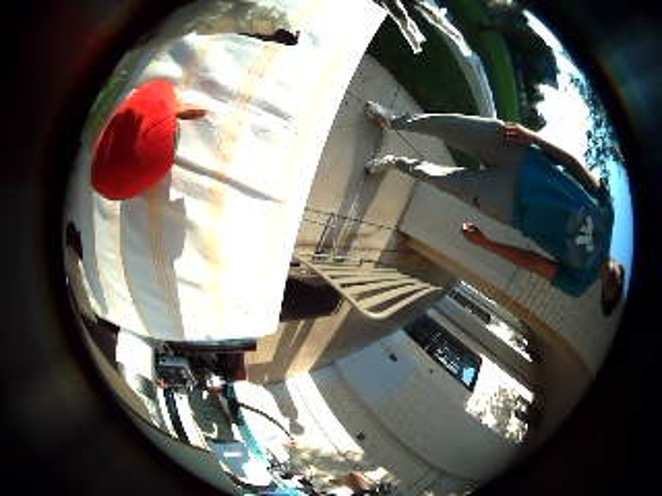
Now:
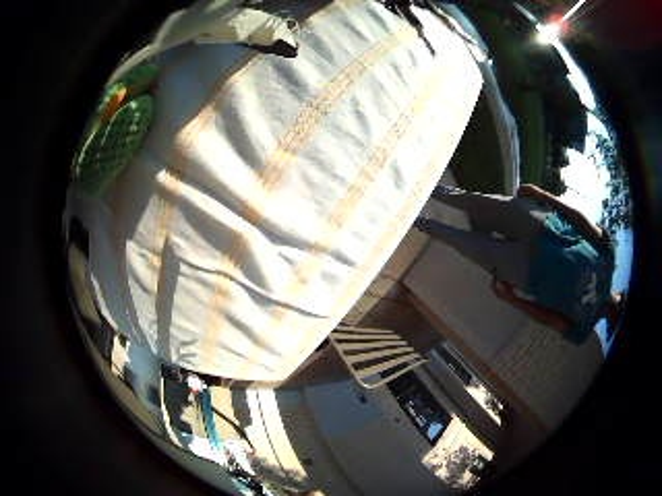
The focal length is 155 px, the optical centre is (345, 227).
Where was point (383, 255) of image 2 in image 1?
[324, 111]
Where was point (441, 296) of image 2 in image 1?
[440, 234]
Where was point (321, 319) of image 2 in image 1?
[273, 204]
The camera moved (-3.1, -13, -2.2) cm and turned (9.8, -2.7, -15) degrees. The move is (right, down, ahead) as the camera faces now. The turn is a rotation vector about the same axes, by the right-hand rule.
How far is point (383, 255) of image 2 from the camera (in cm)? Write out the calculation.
Same point in image 1: (324, 111)
Lens distortion: too large to triangulate
Estimated depth ≈ 17.8 cm
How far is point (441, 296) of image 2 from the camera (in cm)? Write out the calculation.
Same point in image 1: (440, 234)
Lens distortion: too large to triangulate
Estimated depth ≈ 119.0 cm
